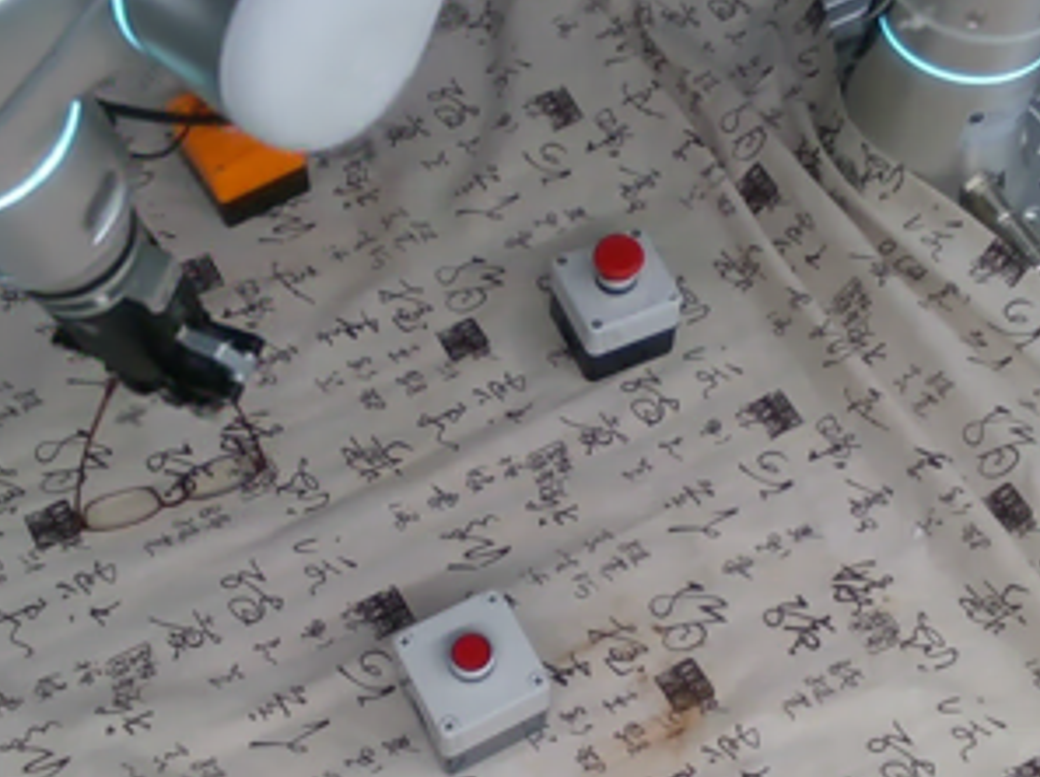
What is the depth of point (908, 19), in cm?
106.3
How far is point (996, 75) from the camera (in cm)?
107.5
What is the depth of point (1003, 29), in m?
1.036
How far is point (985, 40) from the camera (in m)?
1.044
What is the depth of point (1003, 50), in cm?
105.3
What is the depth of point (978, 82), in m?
1.078
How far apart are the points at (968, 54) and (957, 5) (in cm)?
4.2
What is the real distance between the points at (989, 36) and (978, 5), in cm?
2.9
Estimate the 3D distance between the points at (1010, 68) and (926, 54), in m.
0.056
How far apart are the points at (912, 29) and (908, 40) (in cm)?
1.0
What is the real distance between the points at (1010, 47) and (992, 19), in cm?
3.3
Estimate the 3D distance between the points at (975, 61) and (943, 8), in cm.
4.7
